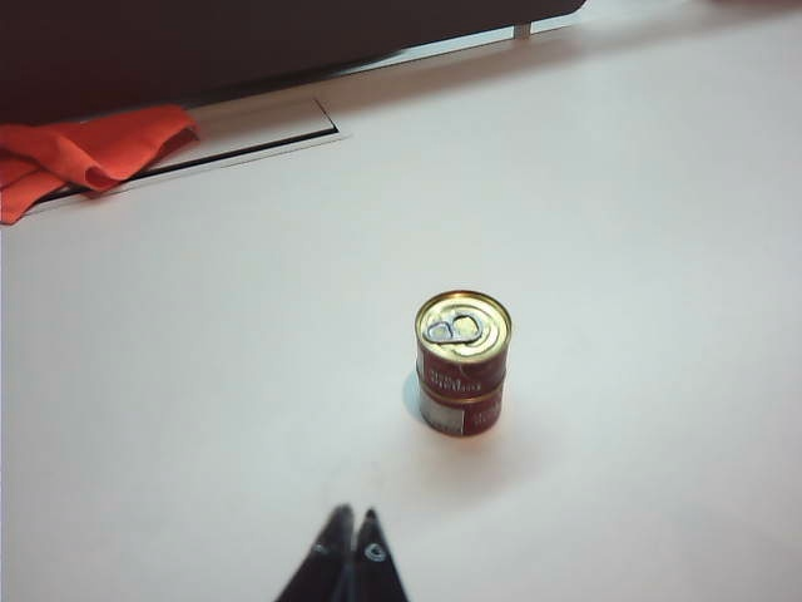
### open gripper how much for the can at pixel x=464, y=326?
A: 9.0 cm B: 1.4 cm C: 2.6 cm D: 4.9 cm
D

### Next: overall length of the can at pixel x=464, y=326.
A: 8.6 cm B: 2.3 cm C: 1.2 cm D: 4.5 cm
A

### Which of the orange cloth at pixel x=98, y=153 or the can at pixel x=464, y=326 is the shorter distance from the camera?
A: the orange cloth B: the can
B

